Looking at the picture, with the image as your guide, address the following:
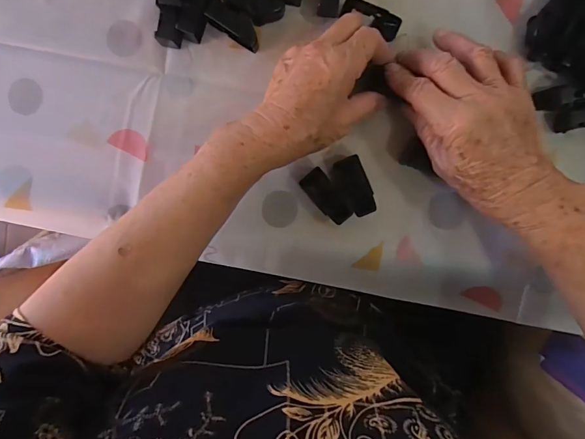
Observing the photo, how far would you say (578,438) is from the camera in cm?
35.3

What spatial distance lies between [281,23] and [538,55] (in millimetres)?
220

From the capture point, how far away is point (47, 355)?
0.23 metres

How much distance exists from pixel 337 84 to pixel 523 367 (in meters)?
0.37

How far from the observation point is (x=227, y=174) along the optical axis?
0.27 metres

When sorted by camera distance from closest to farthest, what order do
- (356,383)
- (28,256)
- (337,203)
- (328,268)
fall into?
(356,383) → (337,203) → (328,268) → (28,256)

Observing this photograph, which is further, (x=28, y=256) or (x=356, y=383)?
(x=28, y=256)

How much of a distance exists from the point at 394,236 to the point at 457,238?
55 mm

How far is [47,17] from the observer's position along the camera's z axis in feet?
1.07

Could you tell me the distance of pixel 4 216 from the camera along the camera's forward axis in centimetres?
34.8

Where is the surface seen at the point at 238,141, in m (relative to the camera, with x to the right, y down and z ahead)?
(-0.039, -0.056, 0.269)

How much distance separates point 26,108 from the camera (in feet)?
1.09

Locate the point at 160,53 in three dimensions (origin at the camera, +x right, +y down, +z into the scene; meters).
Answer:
(-0.117, -0.148, 0.331)

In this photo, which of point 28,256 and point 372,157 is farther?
point 28,256

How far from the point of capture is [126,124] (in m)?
0.34

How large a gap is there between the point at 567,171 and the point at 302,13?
0.27 m

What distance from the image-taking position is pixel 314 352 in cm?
30.4

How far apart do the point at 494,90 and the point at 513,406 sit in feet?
1.11

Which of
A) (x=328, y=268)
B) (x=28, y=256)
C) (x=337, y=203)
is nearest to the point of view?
(x=337, y=203)

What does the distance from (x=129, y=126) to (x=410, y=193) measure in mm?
255

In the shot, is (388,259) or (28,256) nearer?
(388,259)

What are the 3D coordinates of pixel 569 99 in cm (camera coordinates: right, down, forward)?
(22.7, -9.8, 31.0)

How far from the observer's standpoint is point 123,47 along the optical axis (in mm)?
328
